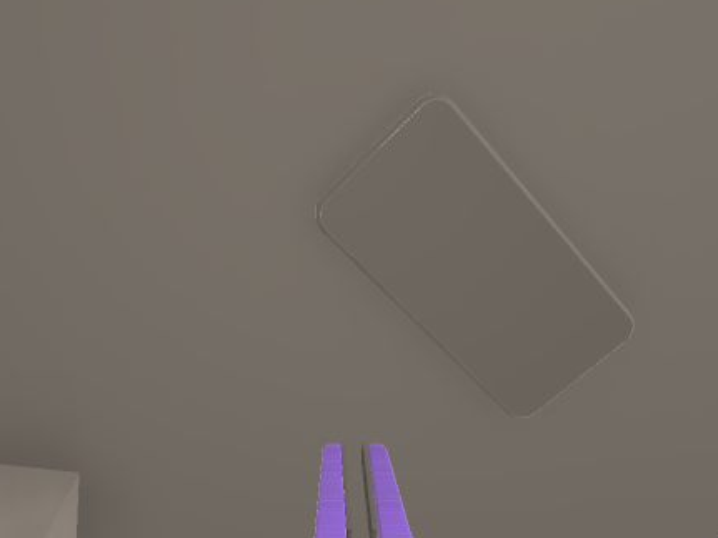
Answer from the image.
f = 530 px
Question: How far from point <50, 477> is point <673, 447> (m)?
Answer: 0.301 m

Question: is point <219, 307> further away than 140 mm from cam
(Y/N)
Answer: Y

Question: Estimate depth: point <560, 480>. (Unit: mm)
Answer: 276 mm

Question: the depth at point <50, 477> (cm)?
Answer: 22.6 cm

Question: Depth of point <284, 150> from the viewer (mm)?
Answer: 208 mm

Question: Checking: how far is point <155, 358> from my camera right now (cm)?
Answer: 22.4 cm

